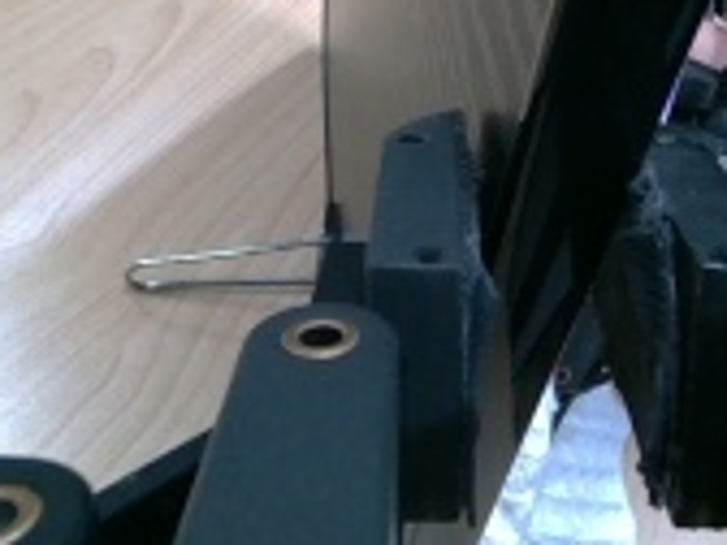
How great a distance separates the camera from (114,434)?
300 mm

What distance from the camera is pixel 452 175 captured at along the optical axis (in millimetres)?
95

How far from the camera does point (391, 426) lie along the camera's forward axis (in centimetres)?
6.6

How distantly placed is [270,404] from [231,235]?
0.295 metres

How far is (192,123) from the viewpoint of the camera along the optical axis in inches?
15.13

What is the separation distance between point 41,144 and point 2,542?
1.021 ft

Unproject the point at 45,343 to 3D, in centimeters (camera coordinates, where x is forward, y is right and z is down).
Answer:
(30.8, -9.9, 2.2)

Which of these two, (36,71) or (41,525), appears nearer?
(41,525)

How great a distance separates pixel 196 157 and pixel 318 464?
1.062 ft

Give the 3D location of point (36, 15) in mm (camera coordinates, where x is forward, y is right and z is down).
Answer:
(386, -132, -105)

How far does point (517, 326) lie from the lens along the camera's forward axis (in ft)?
0.317

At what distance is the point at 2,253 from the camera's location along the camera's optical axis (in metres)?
0.320

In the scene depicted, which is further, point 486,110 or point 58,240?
point 58,240

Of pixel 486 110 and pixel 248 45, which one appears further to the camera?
pixel 248 45

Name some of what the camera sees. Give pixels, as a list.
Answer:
- thin wire stand (231, 261)

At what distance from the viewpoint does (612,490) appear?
313mm

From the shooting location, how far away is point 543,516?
0.983ft

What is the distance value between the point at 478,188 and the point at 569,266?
13 mm
